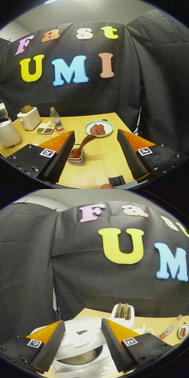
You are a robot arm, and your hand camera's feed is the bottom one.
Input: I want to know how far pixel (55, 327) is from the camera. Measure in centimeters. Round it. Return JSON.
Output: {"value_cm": 11}
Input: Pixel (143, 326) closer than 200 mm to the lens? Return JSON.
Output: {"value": false}
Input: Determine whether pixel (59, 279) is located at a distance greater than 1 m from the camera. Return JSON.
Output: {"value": false}
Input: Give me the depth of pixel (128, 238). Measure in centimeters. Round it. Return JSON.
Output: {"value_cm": 51}
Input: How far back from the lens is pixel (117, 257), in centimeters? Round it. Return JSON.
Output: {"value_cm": 57}
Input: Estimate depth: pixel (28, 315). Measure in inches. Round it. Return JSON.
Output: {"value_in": 21}
